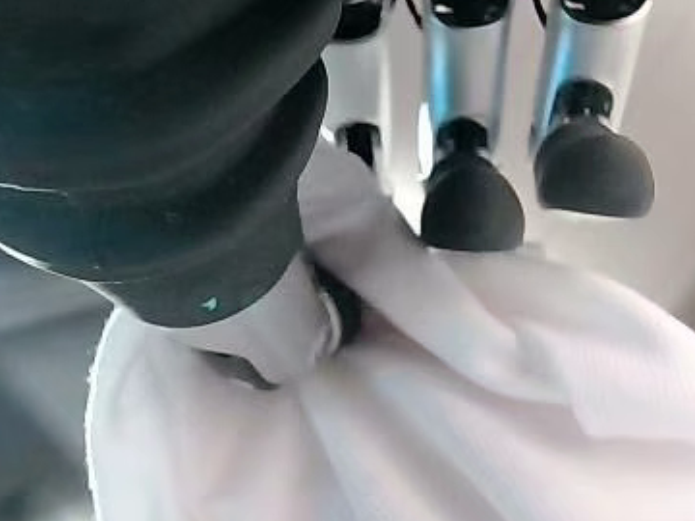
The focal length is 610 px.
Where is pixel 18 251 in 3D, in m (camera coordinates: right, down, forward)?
(-0.040, -0.001, 0.077)

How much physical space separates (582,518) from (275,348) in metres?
0.058

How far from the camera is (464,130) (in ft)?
0.485

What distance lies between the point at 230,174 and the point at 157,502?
6.1cm

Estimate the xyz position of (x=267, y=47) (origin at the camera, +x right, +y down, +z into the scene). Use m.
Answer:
(-0.008, -0.022, 0.065)

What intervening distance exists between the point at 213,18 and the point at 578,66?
10.8cm

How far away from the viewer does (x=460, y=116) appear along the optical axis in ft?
0.482

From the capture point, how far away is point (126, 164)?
6.2cm

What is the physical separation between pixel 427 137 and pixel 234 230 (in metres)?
0.086

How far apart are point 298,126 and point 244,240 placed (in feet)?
0.056

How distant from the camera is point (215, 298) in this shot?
9.3 cm

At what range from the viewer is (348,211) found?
0.129 meters

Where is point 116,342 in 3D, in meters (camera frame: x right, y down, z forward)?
(-0.043, 0.016, 0.117)

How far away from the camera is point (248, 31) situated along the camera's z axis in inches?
2.48

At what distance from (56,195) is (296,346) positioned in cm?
5.3

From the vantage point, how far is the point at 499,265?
0.123m

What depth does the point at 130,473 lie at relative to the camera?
0.107m

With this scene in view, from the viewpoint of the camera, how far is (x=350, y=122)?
0.143 m
